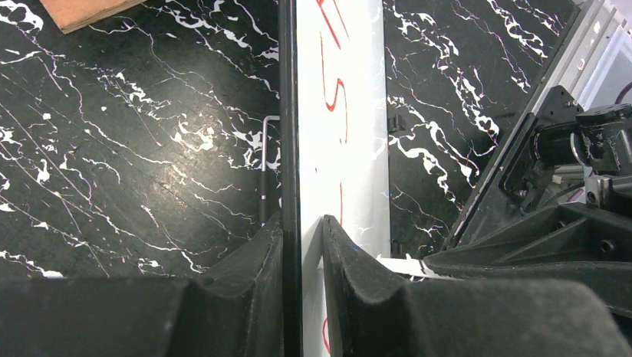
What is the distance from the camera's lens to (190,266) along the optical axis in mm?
338

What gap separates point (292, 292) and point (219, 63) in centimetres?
31.0

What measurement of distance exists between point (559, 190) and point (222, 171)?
0.486 meters

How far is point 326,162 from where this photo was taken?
15.5cm

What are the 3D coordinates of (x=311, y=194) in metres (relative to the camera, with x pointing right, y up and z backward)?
(-0.002, -0.006, -0.130)

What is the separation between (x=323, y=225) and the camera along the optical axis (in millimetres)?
131

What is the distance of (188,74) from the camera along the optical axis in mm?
346

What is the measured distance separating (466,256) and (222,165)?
0.847 ft

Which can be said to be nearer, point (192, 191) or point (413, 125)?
point (192, 191)

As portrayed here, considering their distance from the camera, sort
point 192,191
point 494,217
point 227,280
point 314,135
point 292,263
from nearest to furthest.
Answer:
1. point 227,280
2. point 292,263
3. point 314,135
4. point 192,191
5. point 494,217

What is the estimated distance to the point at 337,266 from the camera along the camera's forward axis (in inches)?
3.41

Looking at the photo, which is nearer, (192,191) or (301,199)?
(301,199)

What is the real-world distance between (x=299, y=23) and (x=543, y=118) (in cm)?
50.6

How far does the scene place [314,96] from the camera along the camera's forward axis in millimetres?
139

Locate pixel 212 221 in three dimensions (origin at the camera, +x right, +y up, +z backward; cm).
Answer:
(-11.0, -4.5, -34.7)

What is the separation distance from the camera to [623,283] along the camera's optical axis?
0.119 meters

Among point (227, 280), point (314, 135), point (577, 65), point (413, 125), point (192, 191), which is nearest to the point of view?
point (227, 280)

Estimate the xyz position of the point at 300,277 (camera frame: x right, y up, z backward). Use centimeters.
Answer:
(-0.5, -3.4, -11.3)

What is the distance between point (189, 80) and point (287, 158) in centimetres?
27.8

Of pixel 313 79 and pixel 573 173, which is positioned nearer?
pixel 313 79

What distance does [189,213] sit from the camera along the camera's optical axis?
341 millimetres

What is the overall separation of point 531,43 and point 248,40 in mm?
429

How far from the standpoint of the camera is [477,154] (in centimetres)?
46.3
